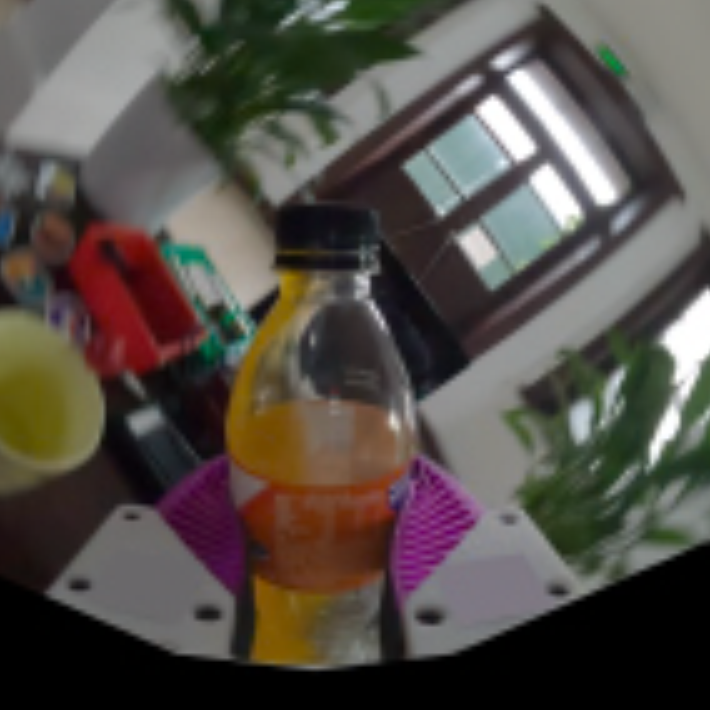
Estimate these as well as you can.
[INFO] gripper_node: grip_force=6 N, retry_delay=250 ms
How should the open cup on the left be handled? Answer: Grip it gently around the sides so it isn't squashed or tipped over.
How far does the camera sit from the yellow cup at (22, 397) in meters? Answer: 0.23
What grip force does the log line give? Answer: The log line gives a grip force of 6 N.
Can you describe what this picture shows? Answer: A gripper with purple ribbed fingers holds a plastic bottle with a black cap and an orange label, in a room with green plants, a window and a cluttered dark surface.
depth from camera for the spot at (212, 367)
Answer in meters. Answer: 0.46
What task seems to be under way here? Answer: Picking up or moving a bottle
